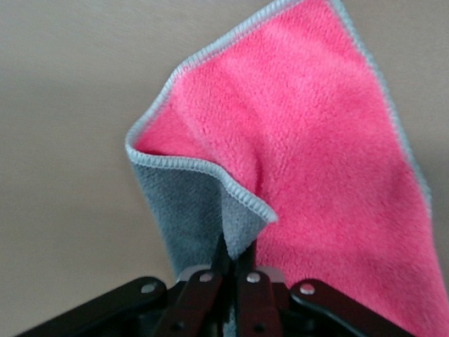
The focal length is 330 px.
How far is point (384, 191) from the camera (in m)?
0.157
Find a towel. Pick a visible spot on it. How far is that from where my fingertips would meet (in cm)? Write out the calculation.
Where the fingertips would meet: at (239, 254), depth ~ 16.4 cm
Towel: at (271, 141), depth ~ 15.3 cm
Ahead = object depth - fingertip depth = 15.3 - 16.4 = -1.1 cm
Right of the fingertips ~ 1.6 cm
Down from the fingertips ~ -5.7 cm
Distance = sqrt(ahead**2 + right**2 + down**2) = sqrt((-1.1)**2 + 1.6**2 + (-5.7)**2) = 6.0 cm
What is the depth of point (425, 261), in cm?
16.0
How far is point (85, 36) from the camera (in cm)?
15.8
